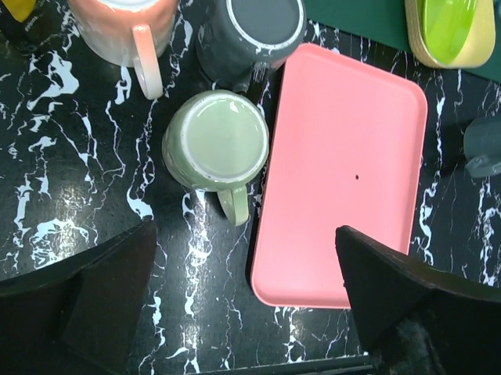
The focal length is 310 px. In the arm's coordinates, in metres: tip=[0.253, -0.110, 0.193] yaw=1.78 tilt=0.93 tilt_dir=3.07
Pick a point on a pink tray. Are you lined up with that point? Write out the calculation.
Pink tray: pixel (345, 162)
Where the gripper would land if lowered straight down: (188, 209)
Gap right in the image: about 0.195 m
Gap up in the image: about 0.059 m
Image right, in the arm's axes = (cos(yaw), sin(yaw)) = (cos(1.78), sin(1.78)) = (-0.208, 0.978)
Image up, in the arm's axes = (-sin(yaw), cos(yaw)) = (-0.978, -0.208)
Move = gap right * image right + gap up * image up = 0.195 * (-0.208, 0.978) + 0.059 * (-0.978, -0.208) = (-0.098, 0.178) m
Target = tip + move = (0.253, -0.110) + (-0.098, 0.178) = (0.155, 0.068) m
Distance to move = sqrt((-0.098)^2 + 0.178^2) = 0.203 m
Lined up (within 0.02 m)? 0.203 >= 0.02, so no
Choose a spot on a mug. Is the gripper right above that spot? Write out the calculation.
Mug: pixel (214, 142)
Where the gripper would land if lowered straight down: (188, 209)
Gap right in the image: about 0.006 m
Gap up in the image: about 0.057 m
Image right, in the arm's axes = (cos(yaw), sin(yaw)) = (cos(1.78), sin(1.78)) = (-0.208, 0.978)
Image up, in the arm's axes = (-sin(yaw), cos(yaw)) = (-0.978, -0.208)
Move = gap right * image right + gap up * image up = 0.006 * (-0.208, 0.978) + 0.057 * (-0.978, -0.208) = (-0.057, -0.006) m
Target = tip + move = (0.253, -0.110) + (-0.057, -0.006) = (0.196, -0.116) m
Distance to move = sqrt((-0.057)^2 + (-0.006)^2) = 0.057 m
Lined up (within 0.02 m)? 0.057 >= 0.02, so no
